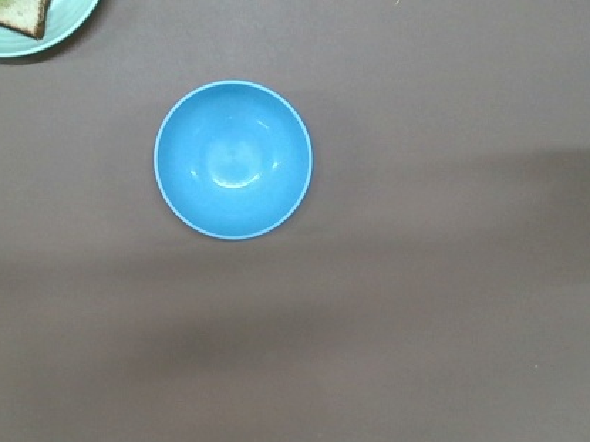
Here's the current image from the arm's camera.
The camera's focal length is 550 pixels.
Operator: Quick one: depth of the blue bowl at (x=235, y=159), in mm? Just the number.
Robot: 505
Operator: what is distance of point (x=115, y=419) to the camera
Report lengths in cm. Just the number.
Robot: 55.2
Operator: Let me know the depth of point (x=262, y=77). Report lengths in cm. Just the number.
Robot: 51.4
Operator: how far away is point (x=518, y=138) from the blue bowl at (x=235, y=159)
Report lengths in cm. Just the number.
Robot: 27.4
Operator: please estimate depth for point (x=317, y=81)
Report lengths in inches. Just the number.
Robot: 20.5
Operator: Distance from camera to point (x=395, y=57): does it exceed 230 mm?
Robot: yep
